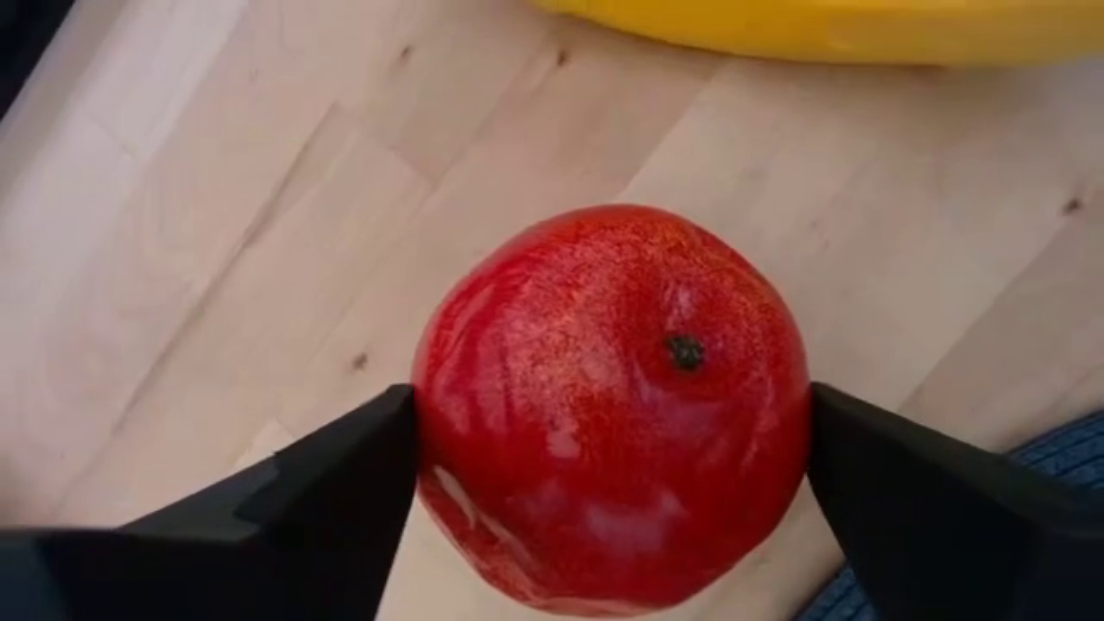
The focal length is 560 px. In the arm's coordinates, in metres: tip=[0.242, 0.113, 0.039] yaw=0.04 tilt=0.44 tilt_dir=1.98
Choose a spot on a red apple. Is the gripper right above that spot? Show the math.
Red apple: pixel (611, 376)
Going straight down, the gripper lands at: (607, 413)
Gap right in the image ≈ 0.002 m
Gap up in the image ≈ 0.008 m
Image right, in the arm's axes = (cos(yaw), sin(yaw)) = (cos(0.04), sin(0.04)) = (0.999, 0.040)
Image up, in the arm's axes = (-sin(yaw), cos(yaw)) = (-0.040, 0.999)
Move = gap right * image right + gap up * image up = 0.002 * (0.999, 0.040) + 0.008 * (-0.040, 0.999) = (0.002, 0.008) m
New position = tip + move = (0.242, 0.113) + (0.002, 0.008) = (0.244, 0.121) m
Distance to move = sqrt(0.002^2 + 0.008^2) = 0.008 m
Lined up (within 0.02 m)? 0.008 < 0.02, so yes
